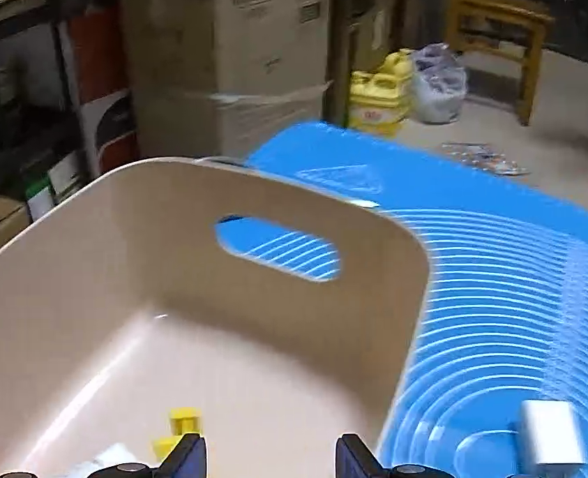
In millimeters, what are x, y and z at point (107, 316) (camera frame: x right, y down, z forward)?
(-125, 49, 330)

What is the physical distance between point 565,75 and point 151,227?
8.794 feet

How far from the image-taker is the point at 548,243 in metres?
0.458

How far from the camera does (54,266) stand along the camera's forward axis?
0.277m

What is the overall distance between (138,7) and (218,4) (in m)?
0.189

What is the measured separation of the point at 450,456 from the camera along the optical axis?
0.284 meters

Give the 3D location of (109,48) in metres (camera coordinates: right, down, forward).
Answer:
(-0.374, -0.409, 0.990)

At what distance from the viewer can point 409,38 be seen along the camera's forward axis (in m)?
1.750

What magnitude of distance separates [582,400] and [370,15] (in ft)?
4.454

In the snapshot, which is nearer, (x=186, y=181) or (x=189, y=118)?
(x=186, y=181)

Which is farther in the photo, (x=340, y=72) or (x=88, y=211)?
(x=340, y=72)

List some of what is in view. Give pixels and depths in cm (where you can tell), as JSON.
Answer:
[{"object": "small white box", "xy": [552, 442], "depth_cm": 26.6}, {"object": "basket", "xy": [405, 340]}]

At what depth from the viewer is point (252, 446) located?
286mm

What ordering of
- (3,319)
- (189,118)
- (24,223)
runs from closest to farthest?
(3,319), (24,223), (189,118)

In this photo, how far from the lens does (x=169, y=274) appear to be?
35.2 centimetres

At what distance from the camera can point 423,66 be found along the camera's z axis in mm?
1710

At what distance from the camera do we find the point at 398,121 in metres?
1.511

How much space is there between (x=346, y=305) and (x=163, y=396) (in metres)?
0.129
